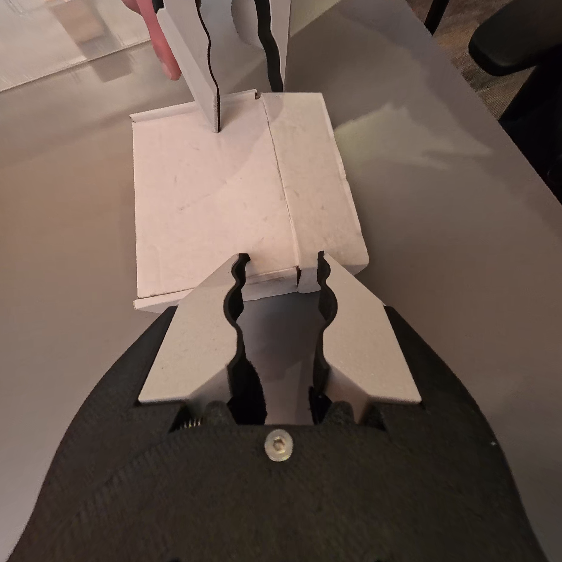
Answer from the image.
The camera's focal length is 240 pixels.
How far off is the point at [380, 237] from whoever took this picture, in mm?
204 millimetres
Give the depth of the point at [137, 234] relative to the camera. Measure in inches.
6.3 inches
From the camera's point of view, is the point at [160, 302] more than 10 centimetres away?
Yes
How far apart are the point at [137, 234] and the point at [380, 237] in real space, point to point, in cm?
18.9 centimetres
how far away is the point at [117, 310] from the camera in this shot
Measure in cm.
20.2 centimetres
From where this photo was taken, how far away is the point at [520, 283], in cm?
18.6 centimetres
